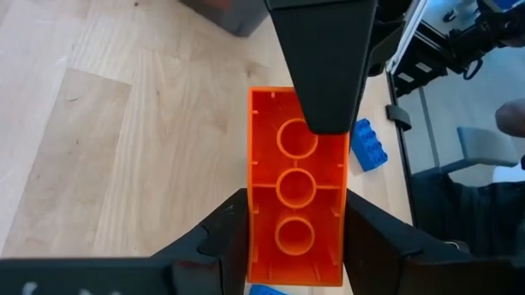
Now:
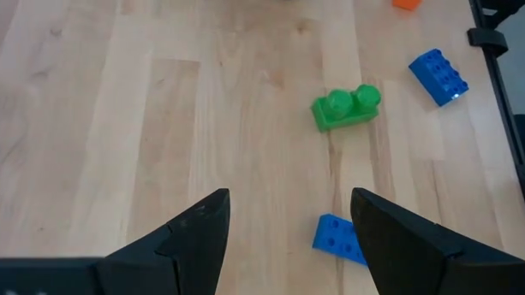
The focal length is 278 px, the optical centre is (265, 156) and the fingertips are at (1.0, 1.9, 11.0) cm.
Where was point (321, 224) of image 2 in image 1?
out of view
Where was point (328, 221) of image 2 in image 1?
out of view
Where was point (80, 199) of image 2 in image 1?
out of view
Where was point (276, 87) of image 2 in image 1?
[218, 131]
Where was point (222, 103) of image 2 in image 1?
[153, 139]
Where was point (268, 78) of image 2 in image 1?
[210, 119]
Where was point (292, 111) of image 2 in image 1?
[232, 160]
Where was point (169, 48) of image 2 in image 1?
[92, 60]
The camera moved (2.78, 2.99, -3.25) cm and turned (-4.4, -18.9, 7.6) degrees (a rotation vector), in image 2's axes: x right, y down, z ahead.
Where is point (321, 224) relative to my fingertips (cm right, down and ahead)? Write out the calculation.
Same point in image 1: out of view, so can't triangulate
Depth by eye: about 25.5 cm
Right of the camera = (x - centre x) * depth / focal length = (321 - 265) * 25.5 / 278 = 5.1 cm
Down from the camera = (y - centre y) * depth / focal length = (224 - 156) * 25.5 / 278 = 6.2 cm
From the fingertips = (right, down, depth) - fingertips = (5.1, 6.2, 25.5) - (1.0, 1.9, 11.0) = (4.1, 4.3, 14.5) cm
If I closed now, would that point be between the fingertips? no
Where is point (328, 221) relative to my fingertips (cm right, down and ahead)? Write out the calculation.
Same point in image 1: out of view, so can't triangulate
Depth by eye: about 24.8 cm
Right of the camera = (x - centre x) * depth / focal length = (328 - 265) * 24.8 / 278 = 5.6 cm
Down from the camera = (y - centre y) * depth / focal length = (221 - 156) * 24.8 / 278 = 5.8 cm
From the fingertips = (right, down, depth) - fingertips = (5.6, 5.8, 24.8) - (1.0, 1.9, 11.0) = (4.6, 3.9, 13.8) cm
If I closed now, would that point be between the fingertips? no
